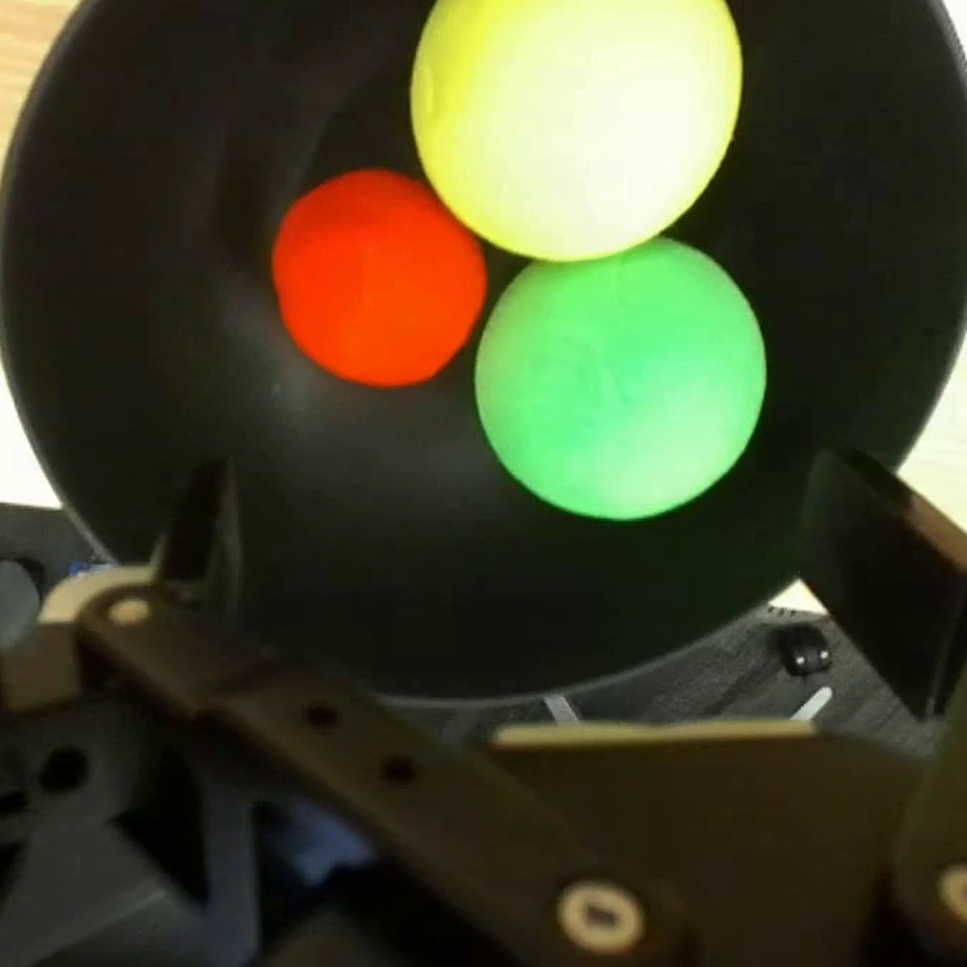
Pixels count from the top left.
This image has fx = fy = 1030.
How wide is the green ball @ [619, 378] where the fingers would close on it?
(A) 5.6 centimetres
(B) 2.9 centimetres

A

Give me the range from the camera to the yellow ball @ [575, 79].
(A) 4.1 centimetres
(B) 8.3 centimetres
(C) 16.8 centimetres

C

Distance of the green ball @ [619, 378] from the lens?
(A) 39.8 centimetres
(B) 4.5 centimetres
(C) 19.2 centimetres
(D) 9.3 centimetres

C

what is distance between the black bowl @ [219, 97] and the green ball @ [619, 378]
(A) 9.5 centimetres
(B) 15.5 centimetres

A

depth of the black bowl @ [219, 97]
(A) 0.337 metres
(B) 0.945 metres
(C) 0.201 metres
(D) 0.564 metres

C

